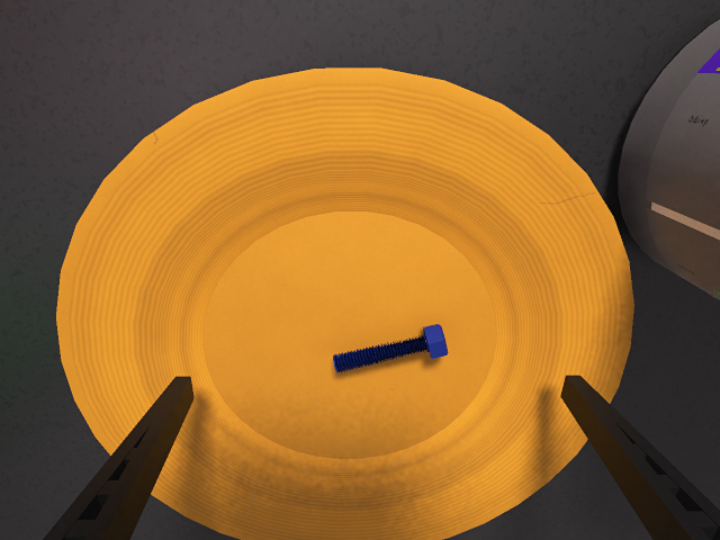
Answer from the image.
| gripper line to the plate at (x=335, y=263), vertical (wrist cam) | 3cm up |
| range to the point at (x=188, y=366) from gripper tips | 6cm |
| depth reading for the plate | 13cm |
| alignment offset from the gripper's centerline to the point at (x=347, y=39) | 1cm left, 9cm up |
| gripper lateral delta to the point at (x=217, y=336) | 5cm left |
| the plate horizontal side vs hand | left |
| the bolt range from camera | 13cm |
